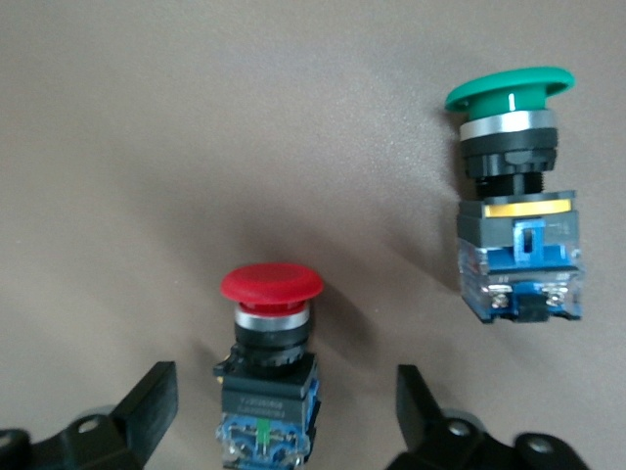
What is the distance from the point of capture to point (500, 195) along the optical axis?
0.393ft

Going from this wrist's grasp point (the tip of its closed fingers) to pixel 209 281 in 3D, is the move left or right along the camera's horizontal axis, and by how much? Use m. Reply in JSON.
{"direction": "left", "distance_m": 0.037}

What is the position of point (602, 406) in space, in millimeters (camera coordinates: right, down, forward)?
(114, 68, 150)

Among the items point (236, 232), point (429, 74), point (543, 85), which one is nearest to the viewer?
point (543, 85)

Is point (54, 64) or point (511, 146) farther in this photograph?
point (54, 64)

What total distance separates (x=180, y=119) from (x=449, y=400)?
167mm

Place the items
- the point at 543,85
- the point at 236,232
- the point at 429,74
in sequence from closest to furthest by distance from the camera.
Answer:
the point at 543,85, the point at 429,74, the point at 236,232

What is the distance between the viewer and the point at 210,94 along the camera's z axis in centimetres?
16.0

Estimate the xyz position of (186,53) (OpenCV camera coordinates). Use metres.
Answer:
(-0.055, -0.078, 0.160)

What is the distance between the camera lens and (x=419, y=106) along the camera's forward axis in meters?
0.148

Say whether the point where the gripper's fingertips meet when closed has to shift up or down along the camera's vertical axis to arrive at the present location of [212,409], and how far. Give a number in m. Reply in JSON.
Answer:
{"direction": "down", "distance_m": 0.022}

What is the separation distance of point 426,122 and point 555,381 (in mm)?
116

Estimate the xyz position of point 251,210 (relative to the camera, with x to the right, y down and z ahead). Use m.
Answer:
(-0.027, -0.011, 0.163)

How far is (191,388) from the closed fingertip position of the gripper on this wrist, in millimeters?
52

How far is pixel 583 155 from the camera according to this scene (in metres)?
0.141

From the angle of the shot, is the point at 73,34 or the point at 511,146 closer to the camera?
the point at 511,146

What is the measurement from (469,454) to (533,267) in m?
0.058

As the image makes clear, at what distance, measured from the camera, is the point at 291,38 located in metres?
0.152

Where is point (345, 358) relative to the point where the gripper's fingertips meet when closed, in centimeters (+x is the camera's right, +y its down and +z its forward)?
(2.4, -0.6, 0.1)

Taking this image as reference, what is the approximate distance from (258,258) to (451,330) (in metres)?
0.087

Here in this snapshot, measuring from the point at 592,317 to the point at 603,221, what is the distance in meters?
0.038

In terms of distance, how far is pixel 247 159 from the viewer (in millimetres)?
161

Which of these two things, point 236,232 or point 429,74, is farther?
point 236,232

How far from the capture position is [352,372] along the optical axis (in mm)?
165

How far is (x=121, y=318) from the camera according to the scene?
18.0 cm

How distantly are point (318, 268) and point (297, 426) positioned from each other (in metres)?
0.062

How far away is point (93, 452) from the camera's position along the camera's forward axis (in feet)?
0.316
